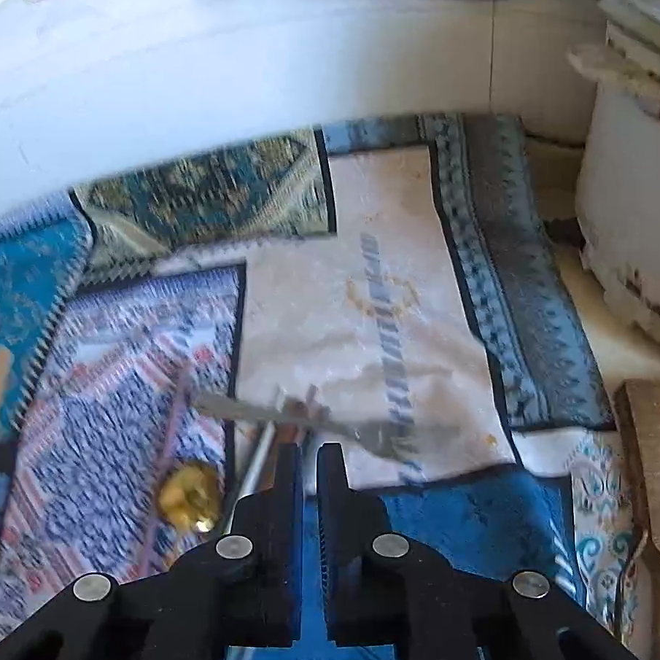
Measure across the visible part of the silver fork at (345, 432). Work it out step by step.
Physical size ≈ 14.9 cm
Edges: (198, 410), (434, 446)
Size in the image = √((434 - 198)² + (446 - 410)²) = 239 px
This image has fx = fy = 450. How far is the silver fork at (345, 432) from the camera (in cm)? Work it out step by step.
Distance from the camera = focal length · physical size / size in the image = 450 · 14.9 / 239 = 28.1 cm
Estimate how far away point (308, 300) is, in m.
0.328
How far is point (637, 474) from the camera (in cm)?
20.2
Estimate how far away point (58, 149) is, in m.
0.358
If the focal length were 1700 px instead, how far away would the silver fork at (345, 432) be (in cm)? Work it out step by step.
Distance from the camera = focal length · physical size / size in the image = 1700 · 14.9 / 239 = 106.0 cm
